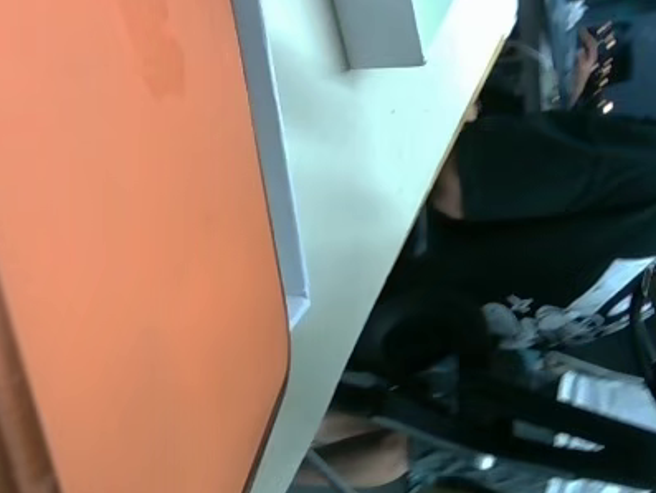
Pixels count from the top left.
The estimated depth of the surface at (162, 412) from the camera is 0.089 metres.
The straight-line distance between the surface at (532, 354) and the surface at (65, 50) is 0.976 metres.
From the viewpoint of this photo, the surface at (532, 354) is 0.970 metres away.
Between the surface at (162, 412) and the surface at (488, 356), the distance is 0.890 metres.
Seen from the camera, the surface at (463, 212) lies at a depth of 0.902 metres.
